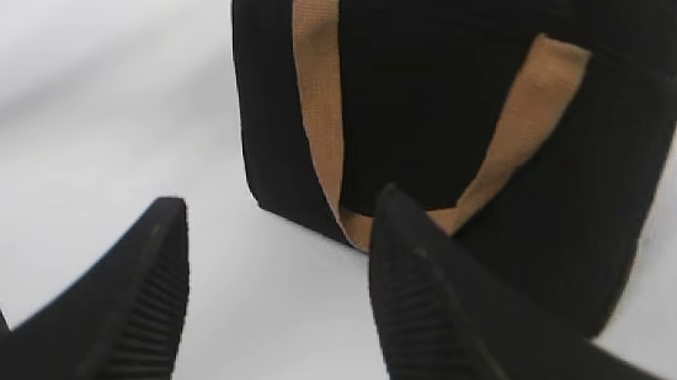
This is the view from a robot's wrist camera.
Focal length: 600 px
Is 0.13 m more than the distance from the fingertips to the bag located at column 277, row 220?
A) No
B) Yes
A
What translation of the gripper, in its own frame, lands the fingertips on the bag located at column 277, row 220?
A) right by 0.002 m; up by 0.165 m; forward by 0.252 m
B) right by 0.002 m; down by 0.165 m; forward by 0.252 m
B
